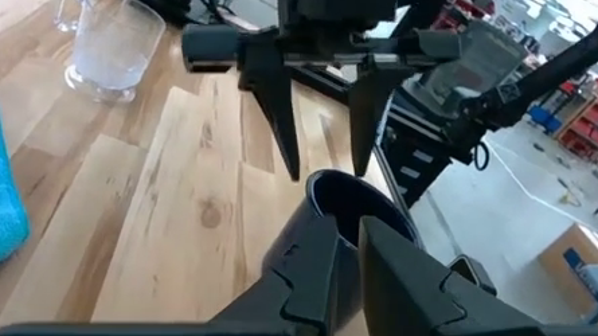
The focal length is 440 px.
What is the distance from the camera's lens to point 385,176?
0.635 meters

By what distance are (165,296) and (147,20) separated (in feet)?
0.910

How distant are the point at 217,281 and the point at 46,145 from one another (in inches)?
6.76

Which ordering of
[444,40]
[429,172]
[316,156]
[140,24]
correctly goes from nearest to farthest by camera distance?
[444,40], [140,24], [316,156], [429,172]

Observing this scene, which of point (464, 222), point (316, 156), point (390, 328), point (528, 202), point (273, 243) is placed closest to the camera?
point (390, 328)

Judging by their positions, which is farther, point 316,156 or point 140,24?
point 316,156

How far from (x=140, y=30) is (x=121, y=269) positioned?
0.789ft

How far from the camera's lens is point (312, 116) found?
684mm

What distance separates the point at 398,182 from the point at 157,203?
0.622 meters

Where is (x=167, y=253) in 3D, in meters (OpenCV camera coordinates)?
(-0.097, 0.063, 0.325)

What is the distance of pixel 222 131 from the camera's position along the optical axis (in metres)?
0.503

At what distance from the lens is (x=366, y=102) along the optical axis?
30.3 centimetres

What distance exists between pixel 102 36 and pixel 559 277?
3.162 metres

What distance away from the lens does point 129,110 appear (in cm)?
44.3

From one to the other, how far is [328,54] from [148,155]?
20.6 centimetres

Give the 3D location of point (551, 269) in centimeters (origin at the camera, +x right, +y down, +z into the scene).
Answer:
(169.6, 68.1, 285.0)

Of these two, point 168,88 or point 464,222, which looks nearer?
point 168,88

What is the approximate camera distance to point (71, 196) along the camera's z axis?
1.050 feet

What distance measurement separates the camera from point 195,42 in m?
0.296

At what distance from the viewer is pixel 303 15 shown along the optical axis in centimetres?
27.2

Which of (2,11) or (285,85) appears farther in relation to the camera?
(2,11)

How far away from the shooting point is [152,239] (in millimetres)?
328

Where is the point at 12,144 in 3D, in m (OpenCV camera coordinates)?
(-0.213, -0.018, 0.330)
